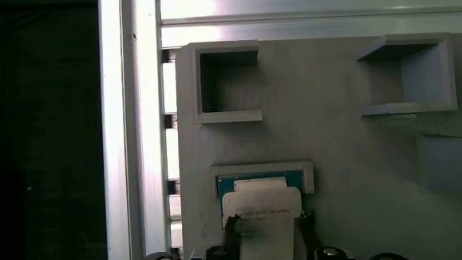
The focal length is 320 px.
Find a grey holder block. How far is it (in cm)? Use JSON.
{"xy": [418, 61], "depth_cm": 17.0}
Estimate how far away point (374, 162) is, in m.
0.19
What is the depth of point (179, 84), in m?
0.19
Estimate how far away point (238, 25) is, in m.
0.20
